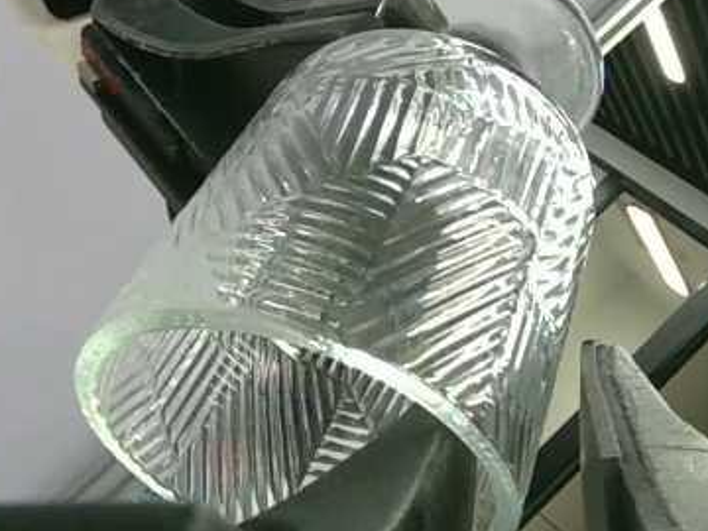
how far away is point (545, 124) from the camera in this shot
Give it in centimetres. Looks like 15.3 cm.
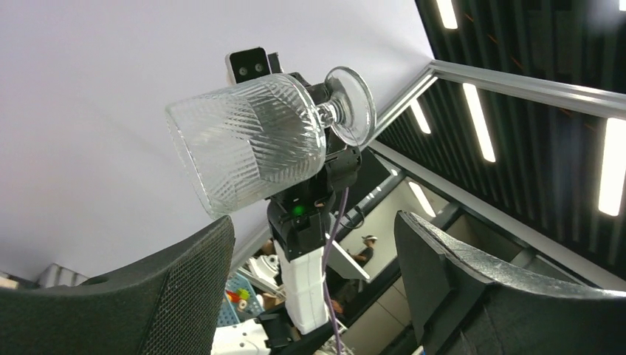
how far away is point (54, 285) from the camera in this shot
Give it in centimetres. Looks like 58.1 cm.
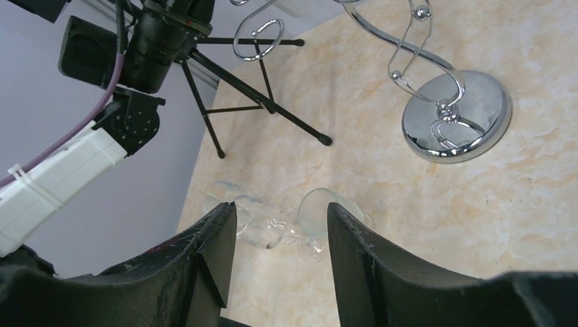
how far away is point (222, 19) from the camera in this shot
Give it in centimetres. Looks like 83.4 cm.
